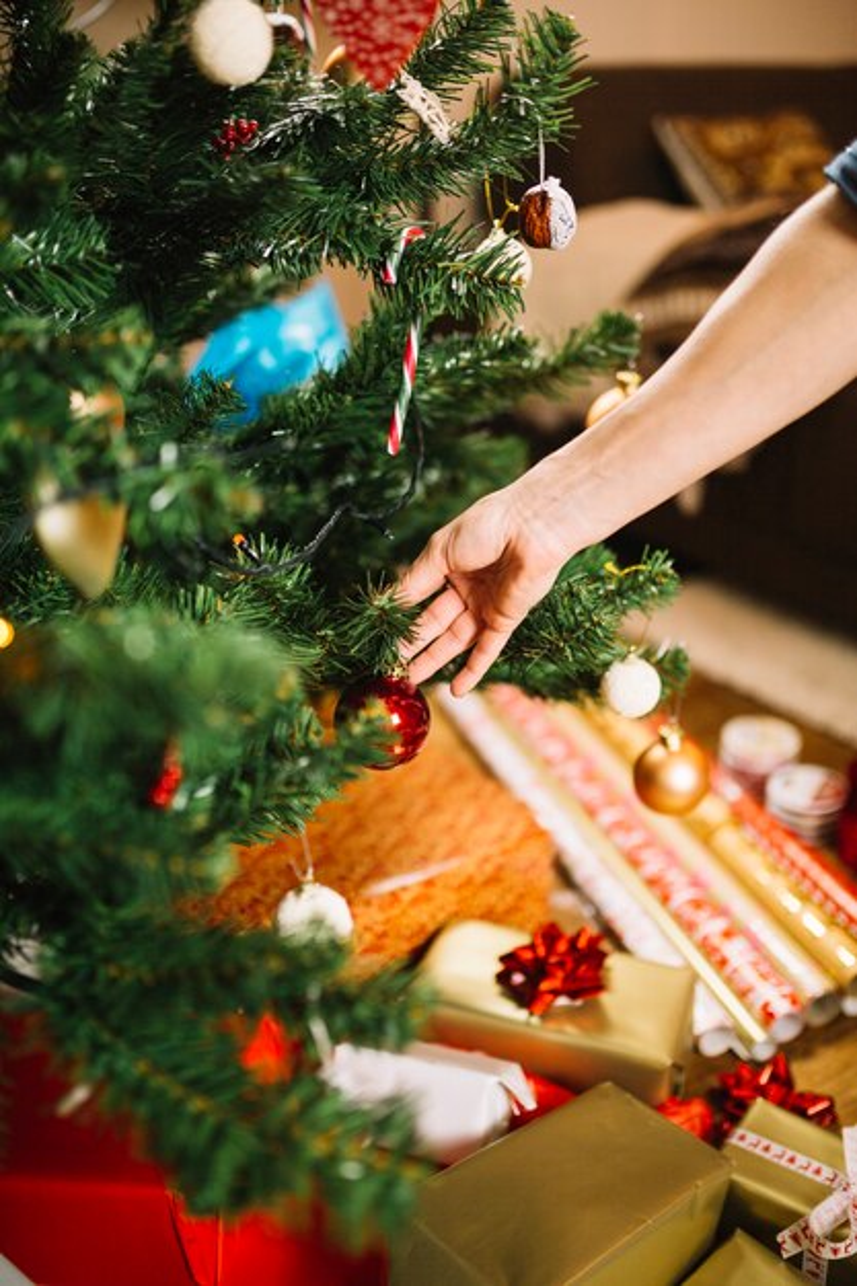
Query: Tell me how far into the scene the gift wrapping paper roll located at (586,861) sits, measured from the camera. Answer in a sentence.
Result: The depth of the gift wrapping paper roll located at (586,861) is 1.88m.
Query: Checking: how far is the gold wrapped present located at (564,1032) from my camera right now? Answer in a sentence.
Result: The distance between the camera and the gold wrapped present located at (564,1032) comes out to 1.55m.
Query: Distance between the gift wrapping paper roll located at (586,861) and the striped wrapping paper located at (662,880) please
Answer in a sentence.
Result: Going straight from the gift wrapping paper roll located at (586,861) to the striped wrapping paper located at (662,880) covers 0.09m.
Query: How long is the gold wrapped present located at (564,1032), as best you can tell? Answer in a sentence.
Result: Measured along its longest side, the gold wrapped present located at (564,1032) is about 0.26m.
